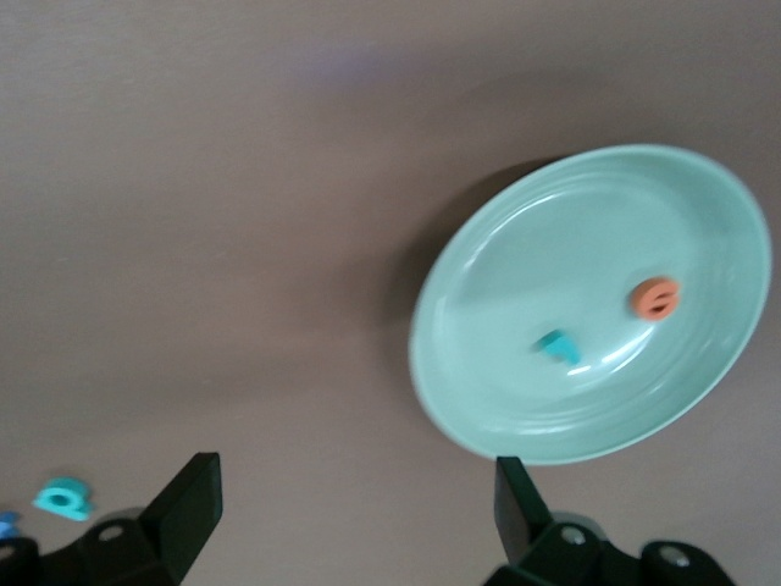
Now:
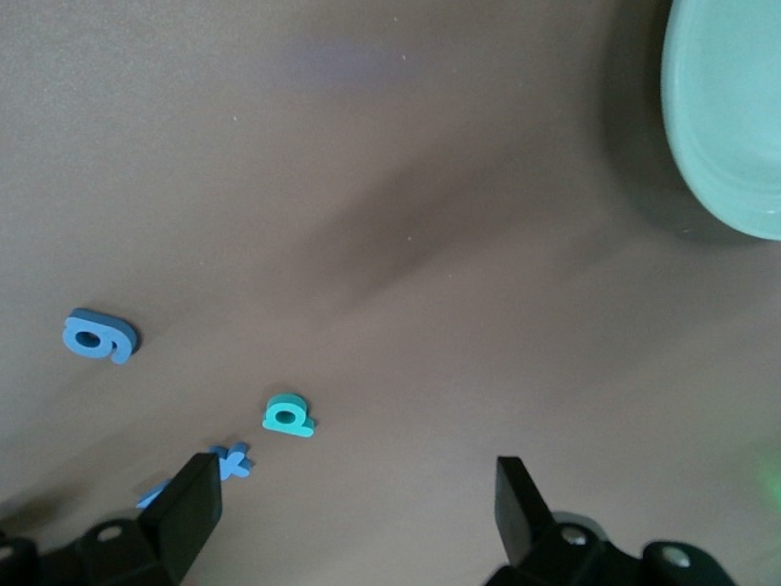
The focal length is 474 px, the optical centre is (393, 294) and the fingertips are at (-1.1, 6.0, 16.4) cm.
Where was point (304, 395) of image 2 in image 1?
[86, 482]
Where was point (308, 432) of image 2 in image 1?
[81, 517]
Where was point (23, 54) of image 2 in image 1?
out of view
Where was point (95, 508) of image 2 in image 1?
out of view
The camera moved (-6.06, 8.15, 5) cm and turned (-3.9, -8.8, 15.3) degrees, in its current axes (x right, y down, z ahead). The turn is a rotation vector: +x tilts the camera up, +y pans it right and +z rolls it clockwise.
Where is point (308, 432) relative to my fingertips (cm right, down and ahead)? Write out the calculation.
Same point in image 1: (81, 517)
Lens distortion: small
With the camera's turn undone = (81, 517) rotated by (3.9, 8.8, -15.3) degrees = (240, 522)
Disparity in y = 522 − 432 = 90 px
Pixels from centre = 522 − 294 = 228 px
Depth = (focal length × move down − pixels from centre × move ahead) / disparity = (474 × 8.15 − 228 × 5) / 90 = (3863.1 − 1140) / 90 = 2723.1 / 90 = 30.3 cm
Right of the camera = (x − centre x) × depth / focal length = (308 − 393) × 30.3 / 474 = -5.4 cm
Down from the camera = (y − centre y) × depth / focal length = (432 − 294) × 30.3 / 474 = 8.8 cm
From the fingertips = (right, down, depth) − fingertips = (-5.4, 8.8, 30.3) − (-1.1, 6.0, 16.4) = (-4.3, 2.8, 13.9) cm
Between the fingers? no
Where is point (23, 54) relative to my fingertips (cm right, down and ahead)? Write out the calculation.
Same point in image 1: out of view, so can't triangulate
Depth ≈ 18.4 cm
Right of the camera ≈ -14.5 cm
Down from the camera ≈ -9.4 cm
From the fingertips = (right, down, depth) − fingertips = (-14.5, -9.4, 18.4) − (-1.1, 6.0, 16.4) = (-13.4, -15.4, 2.0) cm
Between the fingers? no
